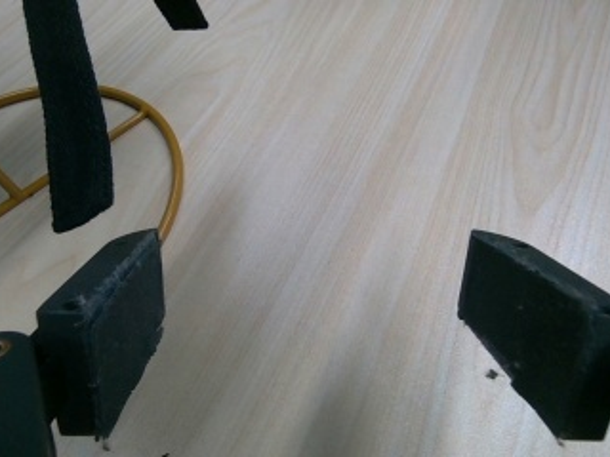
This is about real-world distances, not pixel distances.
Quick check: how far is pixel <441, 92> from pixel <435, 162>? Answer: 4.9 cm
how far away is pixel <441, 92> from the camera in this shot Answer: 21.8 cm
what depth is pixel <176, 139> at Answer: 20.1 cm
Estimate the camera's range to pixel <231, 61>. Answer: 23.6 cm
Quick one: depth of pixel <50, 117>? Answer: 7.5 cm
Which is at less depth: pixel <435, 162> or pixel <142, 54>? Answer: Pixel <435, 162>
Range to pixel <502, 206>? Answer: 18.1 cm
How far are pixel <502, 206> and pixel <176, 139> from each other? Answer: 15.3 cm
